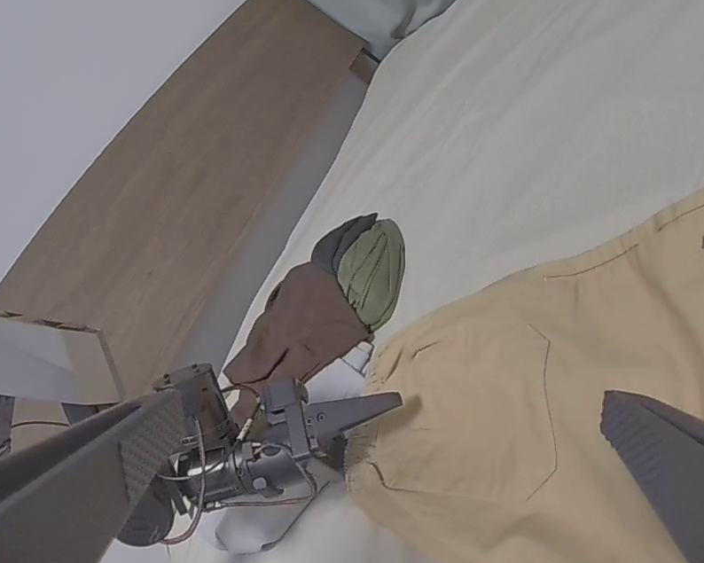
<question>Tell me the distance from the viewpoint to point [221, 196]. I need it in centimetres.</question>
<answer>110.3 cm.</answer>
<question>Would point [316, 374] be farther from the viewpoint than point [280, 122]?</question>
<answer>No.</answer>
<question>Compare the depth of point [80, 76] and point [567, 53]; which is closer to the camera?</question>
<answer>Point [567, 53].</answer>
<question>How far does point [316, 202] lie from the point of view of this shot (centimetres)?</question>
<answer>108.9 cm.</answer>
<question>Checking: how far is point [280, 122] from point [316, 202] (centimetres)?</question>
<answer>30.2 cm.</answer>
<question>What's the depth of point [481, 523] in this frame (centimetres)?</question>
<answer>27.0 cm.</answer>
